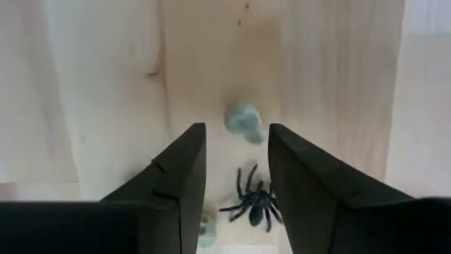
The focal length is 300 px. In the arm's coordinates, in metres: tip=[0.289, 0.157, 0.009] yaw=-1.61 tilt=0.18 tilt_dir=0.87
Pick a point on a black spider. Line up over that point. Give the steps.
Black spider: at (251, 200)
Spot straight below the gripper: (246, 128)
Error right in the picture: about 0.004 m
Error up in the picture: about -0.033 m
Picture right, in the arm's axes = (cos(yaw), sin(yaw)) = (cos(-1.61), sin(-1.61)) = (-0.039, -0.999)
Picture up, in the arm's axes = (-sin(yaw), cos(yaw)) = (0.999, -0.039)
Move = error right * picture right + error up * picture up = 0.004 * (-0.039, -0.999) + (-0.033) * (0.999, -0.039) = (-0.033, -0.003) m
New position = tip + move = (0.289, 0.157) + (-0.033, -0.003) = (0.256, 0.154) m
Length of the move = sqrt((-0.033)^2 + (-0.003)^2) = 0.033 m
Lined up before the move (within 0.02 m)? 0.033 >= 0.02, so no
